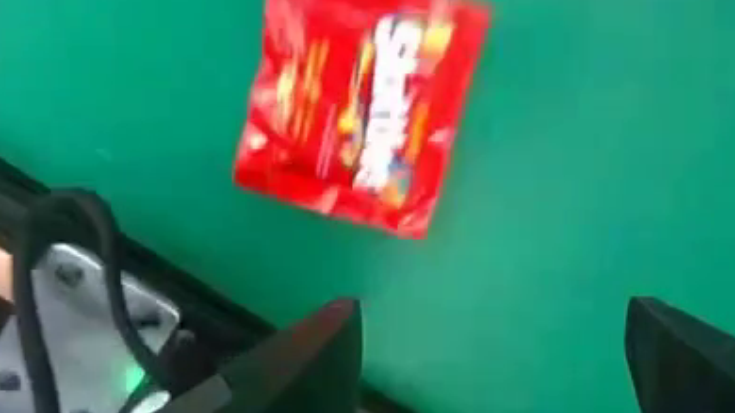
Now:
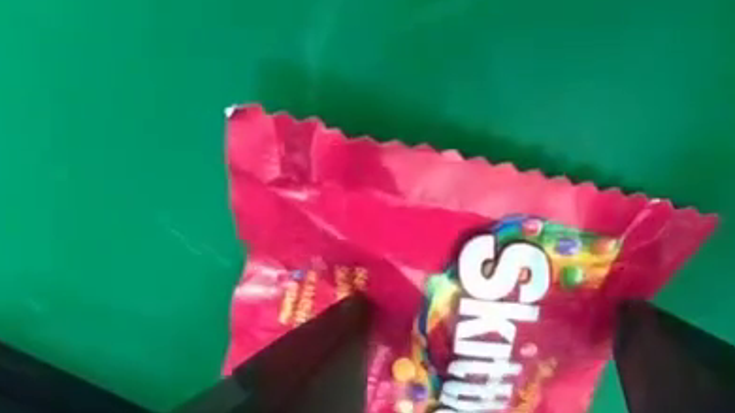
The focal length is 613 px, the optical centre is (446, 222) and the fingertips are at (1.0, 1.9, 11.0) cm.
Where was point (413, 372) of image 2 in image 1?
[350, 123]
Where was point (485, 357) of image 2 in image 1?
[389, 97]
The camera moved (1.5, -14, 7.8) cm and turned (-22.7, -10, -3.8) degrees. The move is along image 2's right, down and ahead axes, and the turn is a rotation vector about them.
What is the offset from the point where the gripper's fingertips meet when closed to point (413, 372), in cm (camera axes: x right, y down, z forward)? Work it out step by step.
Match in image 1: (350, 123)
Lens distortion: small
With the camera's turn undone = (350, 123) rotated by (22.7, 10, 3.8) degrees = (469, -160)
Disparity in y = -160 - 372 = -532 px
Pixels from centre = -160 - 222 = -382 px
Depth = (focal length * move down - pixels from centre * move ahead) / disparity = (613 * (-14) - (-382) * 7.8) / (-532) = (-8582 - (-2979.6)) / (-532) = -5602.4 / (-532) = 10.5 cm
Right of the camera = (x - centre x) * depth / focal length = (413 - 446) * 10.5 / 613 = -0.6 cm
Down from the camera = (y - centre y) * depth / focal length = (372 - 222) * 10.5 / 613 = 2.6 cm
Offset = (right, down, depth) - fingertips = (-0.6, 2.6, 10.5) - (1.0, 1.9, 11.0) = (-1.6, 0.7, -0.5) cm
Would the fingertips close on that exact spot? yes
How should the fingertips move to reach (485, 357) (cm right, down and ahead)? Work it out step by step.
Match in image 1: (389, 97)
Lens distortion: small
With the camera's turn undone = (389, 97) rotated by (22.7, 10, 3.8) degrees = (516, -196)
Disparity in y = -196 - 357 = -553 px
Pixels from centre = -196 - 222 = -418 px
Depth = (focal length * move down - pixels from centre * move ahead) / disparity = (613 * (-14) - (-418) * 7.8) / (-553) = (-8582 - (-3260.4)) / (-553) = -5321.6 / (-553) = 9.6 cm
Right of the camera = (x - centre x) * depth / focal length = (485 - 446) * 9.6 / 613 = 0.6 cm
Down from the camera = (y - centre y) * depth / focal length = (357 - 222) * 9.6 / 613 = 2.1 cm
Offset = (right, down, depth) - fingertips = (0.6, 2.1, 9.6) - (1.0, 1.9, 11.0) = (-0.4, 0.2, -1.4) cm
Would the fingertips close on that exact spot? yes
